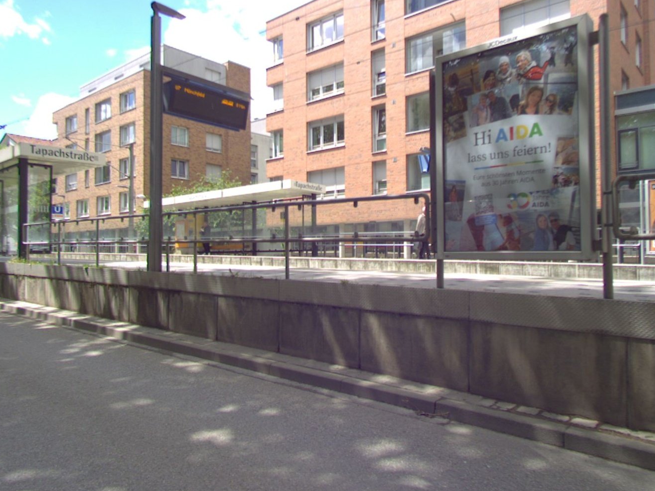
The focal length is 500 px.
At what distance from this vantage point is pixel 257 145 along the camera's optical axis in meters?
50.1

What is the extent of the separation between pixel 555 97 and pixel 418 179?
816 inches

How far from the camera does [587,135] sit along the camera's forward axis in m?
3.79

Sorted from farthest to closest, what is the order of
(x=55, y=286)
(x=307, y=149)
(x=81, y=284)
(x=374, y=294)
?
(x=307, y=149)
(x=55, y=286)
(x=81, y=284)
(x=374, y=294)

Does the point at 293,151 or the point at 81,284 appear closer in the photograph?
the point at 81,284

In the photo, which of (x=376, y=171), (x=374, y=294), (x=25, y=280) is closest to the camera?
(x=374, y=294)

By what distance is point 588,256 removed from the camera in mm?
3744

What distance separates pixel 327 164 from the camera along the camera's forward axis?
26.8 meters

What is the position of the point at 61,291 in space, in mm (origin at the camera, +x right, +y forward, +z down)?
(-5318, 9924, 897)

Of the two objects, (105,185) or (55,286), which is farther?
(105,185)

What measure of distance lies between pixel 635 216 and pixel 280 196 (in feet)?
55.6

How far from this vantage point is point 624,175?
3622mm

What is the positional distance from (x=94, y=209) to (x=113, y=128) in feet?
24.7

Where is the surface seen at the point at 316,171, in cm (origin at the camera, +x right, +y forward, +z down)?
(-61, 2733, -402)

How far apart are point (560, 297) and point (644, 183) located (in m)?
1.01

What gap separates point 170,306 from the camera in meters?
7.31

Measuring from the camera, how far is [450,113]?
455 cm

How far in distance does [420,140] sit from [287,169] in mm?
8798

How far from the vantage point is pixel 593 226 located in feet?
12.3

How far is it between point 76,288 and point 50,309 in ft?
4.42

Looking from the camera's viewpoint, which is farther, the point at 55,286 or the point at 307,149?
the point at 307,149

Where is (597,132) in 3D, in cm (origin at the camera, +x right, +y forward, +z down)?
(203, 371, -83)

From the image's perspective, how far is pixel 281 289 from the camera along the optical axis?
5.75 metres
